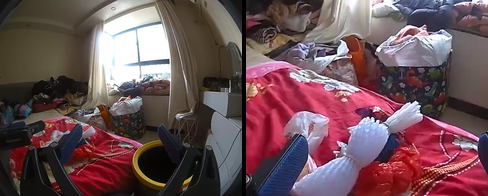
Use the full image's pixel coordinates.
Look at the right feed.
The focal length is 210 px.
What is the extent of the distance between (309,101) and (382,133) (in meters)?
0.286

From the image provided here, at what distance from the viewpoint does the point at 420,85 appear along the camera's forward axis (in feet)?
4.162

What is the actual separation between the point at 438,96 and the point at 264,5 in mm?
1500

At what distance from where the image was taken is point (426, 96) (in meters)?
1.297

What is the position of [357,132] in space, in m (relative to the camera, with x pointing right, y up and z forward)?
(-0.013, -0.048, 0.284)

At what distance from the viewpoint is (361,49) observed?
1.737 m

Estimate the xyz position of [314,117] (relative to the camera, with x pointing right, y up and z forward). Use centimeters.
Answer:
(-9.5, -3.6, 36.7)

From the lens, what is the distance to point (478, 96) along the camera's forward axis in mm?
1477

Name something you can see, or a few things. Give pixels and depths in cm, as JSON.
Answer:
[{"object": "flowered laundry basket", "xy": [414, 78], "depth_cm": 126.1}, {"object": "white plastic bag", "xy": [308, 123], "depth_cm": 34.8}, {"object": "orange bag", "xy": [356, 58], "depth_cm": 169.9}, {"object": "crumpled red plastic bag", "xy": [387, 179], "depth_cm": 26.6}]

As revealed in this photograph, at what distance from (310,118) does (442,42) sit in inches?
44.60

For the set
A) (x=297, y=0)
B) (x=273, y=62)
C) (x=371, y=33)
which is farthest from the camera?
(x=371, y=33)

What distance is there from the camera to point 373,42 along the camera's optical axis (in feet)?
6.148

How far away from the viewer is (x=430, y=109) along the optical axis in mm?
1349

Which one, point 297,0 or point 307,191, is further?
point 297,0

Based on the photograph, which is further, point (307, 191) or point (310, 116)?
point (310, 116)

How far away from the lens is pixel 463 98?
5.110 ft

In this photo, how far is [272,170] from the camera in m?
0.081

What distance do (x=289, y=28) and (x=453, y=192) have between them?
1.730 metres
